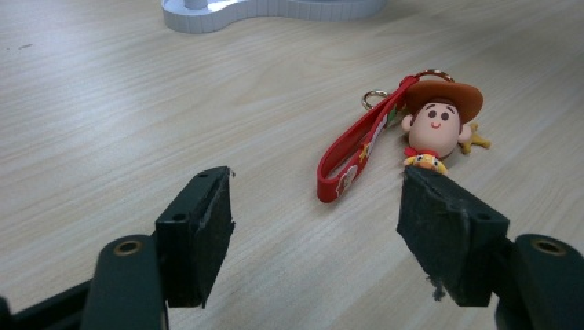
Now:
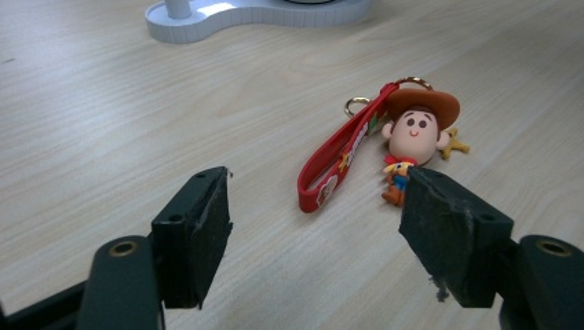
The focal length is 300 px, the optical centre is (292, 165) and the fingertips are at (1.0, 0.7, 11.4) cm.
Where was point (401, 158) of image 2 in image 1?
[422, 151]
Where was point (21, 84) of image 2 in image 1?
[38, 69]
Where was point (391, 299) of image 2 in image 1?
[413, 291]
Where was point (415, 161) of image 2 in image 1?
[436, 154]
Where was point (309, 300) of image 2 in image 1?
[329, 289]
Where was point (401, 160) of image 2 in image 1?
[422, 152]
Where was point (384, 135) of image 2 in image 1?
[404, 127]
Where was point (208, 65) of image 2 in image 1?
[224, 55]
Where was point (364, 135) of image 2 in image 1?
[383, 127]
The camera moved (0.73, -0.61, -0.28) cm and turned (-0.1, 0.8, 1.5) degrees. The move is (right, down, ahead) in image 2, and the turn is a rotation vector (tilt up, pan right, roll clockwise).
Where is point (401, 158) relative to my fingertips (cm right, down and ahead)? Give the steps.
Match in image 1: (422, 151)
Lens distortion: small
Without the rotation = (422, 151) rotated by (0.1, -0.8, -1.5) degrees = (417, 147)
Parallax in x = 417 − 401 = 16 px
Pixels from centre = 417 − 292 = 125 px
Depth = (focal length × move right − pixels from centre × move ahead) / parallax = (300 × 0.73 − 125 × (-0.28)) / 16 = (219 − (-35)) / 16 = 254 / 16 = 15.9 cm
Right of the camera = (x − centre x) × depth / focal length = (401 − 292) × 15.9 / 300 = 5.8 cm
Down from the camera = (y − centre y) × depth / focal length = (158 − 165) × 15.9 / 300 = -0.4 cm
Offset = (right, down, depth) − fingertips = (5.8, -0.4, 15.9) − (1.0, 0.7, 11.4) = (4.8, -1.1, 4.5) cm
Between the fingers? no
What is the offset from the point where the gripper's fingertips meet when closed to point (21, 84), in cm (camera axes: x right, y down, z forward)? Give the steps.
Match in image 1: (38, 69)
Lens distortion: small
Without the rotation = (38, 69) rotated by (0.1, -0.8, -1.5) degrees = (28, 74)
Parallax in y = 74 − 84 = -10 px
Pixels from centre = 74 − 165 = -91 px
Depth = (focal length × move down − pixels from centre × move ahead) / parallax = (300 × (-0.61) − (-91) × (-0.28)) / (-10) = (-183 − 25.48) / (-10) = -208.48 / (-10) = 20.8 cm
Right of the camera ≈ -19.0 cm
Down from the camera ≈ -5.7 cm
Offset = (right, down, depth) − fingertips = (-19.0, -5.7, 20.8) − (1.0, 0.7, 11.4) = (-20.0, -6.4, 9.4) cm
Between the fingers? no
